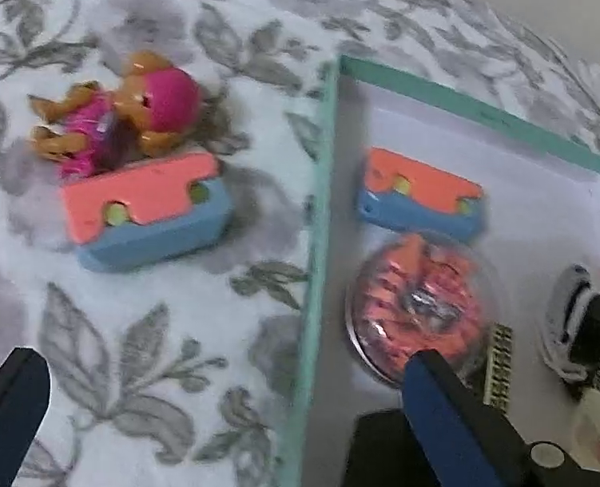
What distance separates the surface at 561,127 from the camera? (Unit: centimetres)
Roughly 35.8 centimetres
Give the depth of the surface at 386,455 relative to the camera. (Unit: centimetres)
Roughly 16.5 centimetres
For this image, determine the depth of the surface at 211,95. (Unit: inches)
Roughly 10.2 inches
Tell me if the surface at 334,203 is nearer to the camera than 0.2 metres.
No
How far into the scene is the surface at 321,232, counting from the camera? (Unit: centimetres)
Roughly 20.7 centimetres
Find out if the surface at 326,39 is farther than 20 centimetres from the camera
Yes
